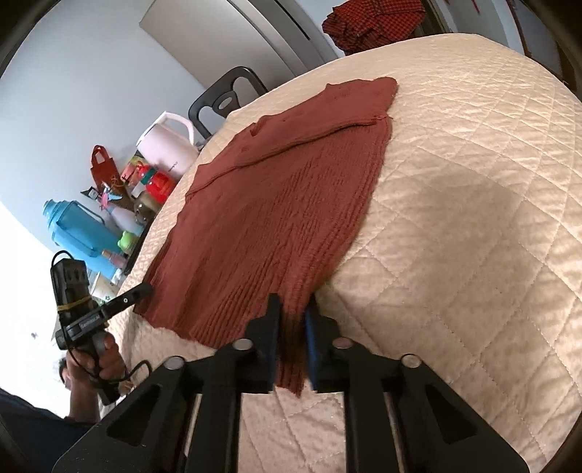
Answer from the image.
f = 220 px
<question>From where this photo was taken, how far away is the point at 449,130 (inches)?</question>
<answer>About 5.0 inches from the camera.</answer>
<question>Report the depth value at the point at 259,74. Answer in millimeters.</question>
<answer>Depth: 958 millimeters.</answer>
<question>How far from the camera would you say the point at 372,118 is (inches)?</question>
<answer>Approximately 6.9 inches.</answer>
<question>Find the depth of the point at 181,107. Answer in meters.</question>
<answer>The depth is 1.009 meters.</answer>
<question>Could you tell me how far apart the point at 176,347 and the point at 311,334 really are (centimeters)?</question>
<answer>The distance is about 15.7 centimeters.</answer>
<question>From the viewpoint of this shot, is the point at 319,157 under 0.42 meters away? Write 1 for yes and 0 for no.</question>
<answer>1</answer>
